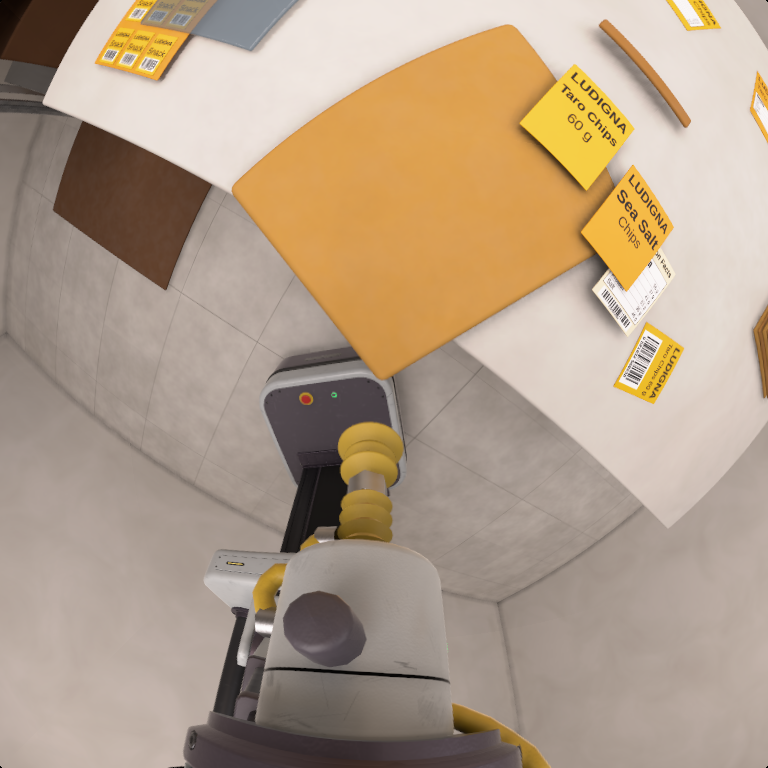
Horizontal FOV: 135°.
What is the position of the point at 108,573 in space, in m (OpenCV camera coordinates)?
(-1.298, 0.893, 0.957)

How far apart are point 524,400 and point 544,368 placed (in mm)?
971

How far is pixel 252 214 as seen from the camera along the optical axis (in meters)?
0.342

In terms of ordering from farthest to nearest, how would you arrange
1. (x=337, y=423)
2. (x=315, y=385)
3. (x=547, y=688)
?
(x=547, y=688), (x=337, y=423), (x=315, y=385)

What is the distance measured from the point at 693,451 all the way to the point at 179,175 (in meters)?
1.885

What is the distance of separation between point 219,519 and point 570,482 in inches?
80.93

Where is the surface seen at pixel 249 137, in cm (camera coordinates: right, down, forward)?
(-17.3, -31.7, 31.1)

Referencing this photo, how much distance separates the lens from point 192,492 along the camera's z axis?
5.368 feet

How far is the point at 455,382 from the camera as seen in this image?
1.317m

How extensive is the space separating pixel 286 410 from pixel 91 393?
142.3 cm

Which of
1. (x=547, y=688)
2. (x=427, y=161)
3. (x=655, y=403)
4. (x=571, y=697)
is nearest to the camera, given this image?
(x=427, y=161)

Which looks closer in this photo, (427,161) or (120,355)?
(427,161)

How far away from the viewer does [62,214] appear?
880mm

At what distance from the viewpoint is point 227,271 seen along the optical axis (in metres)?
1.099

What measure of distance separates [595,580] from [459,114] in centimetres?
277.2

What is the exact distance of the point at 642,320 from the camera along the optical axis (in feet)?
1.367

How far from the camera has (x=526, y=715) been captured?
4.473ft

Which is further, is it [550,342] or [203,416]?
[203,416]

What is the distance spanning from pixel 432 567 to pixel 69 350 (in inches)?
85.89

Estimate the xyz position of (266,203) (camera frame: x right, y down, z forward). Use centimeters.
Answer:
(-14.2, -21.8, 33.5)

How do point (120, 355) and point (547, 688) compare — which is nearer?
point (120, 355)

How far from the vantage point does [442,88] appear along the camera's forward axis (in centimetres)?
26.4

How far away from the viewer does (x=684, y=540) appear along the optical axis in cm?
133.5
